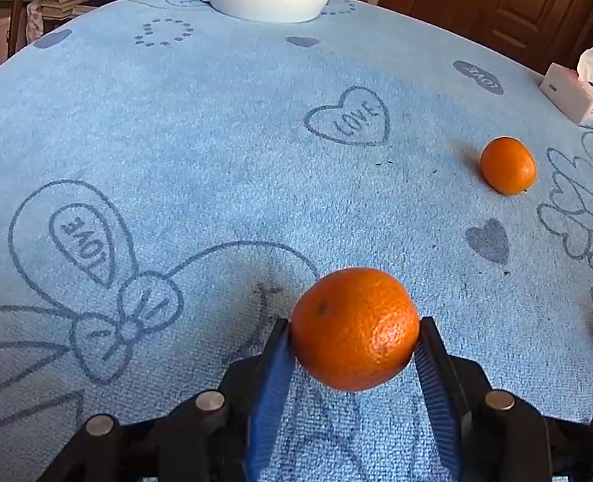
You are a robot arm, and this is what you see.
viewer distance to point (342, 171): 214 mm
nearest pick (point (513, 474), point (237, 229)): Point (513, 474)
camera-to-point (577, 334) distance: 163 mm
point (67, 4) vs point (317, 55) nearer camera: Point (317, 55)
